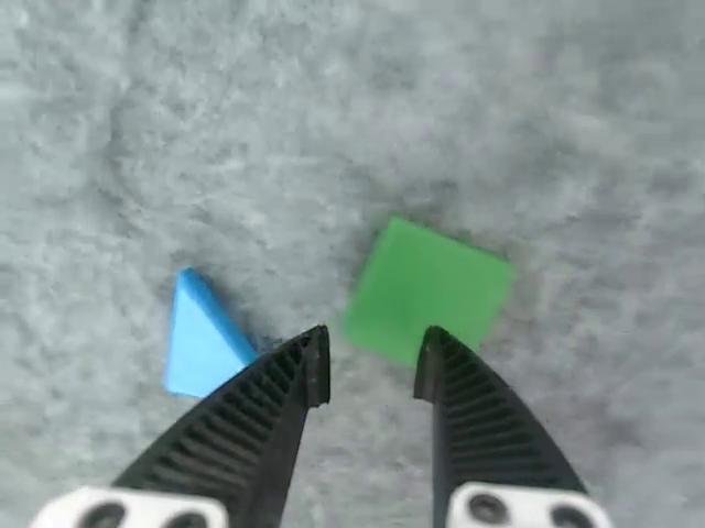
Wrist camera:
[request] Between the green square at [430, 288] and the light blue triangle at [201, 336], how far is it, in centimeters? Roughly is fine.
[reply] A straight line from the light blue triangle at [201, 336] to the green square at [430, 288] would be 6cm long.
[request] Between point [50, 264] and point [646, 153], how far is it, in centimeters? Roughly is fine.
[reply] A straight line from point [646, 153] to point [50, 264] would be 16cm long.
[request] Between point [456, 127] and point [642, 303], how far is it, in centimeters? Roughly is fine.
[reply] A straight line from point [642, 303] to point [456, 127] would be 7cm long.
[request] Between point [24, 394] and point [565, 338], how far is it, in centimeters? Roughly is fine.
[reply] A straight line from point [565, 338] to point [24, 394] would be 16cm long.
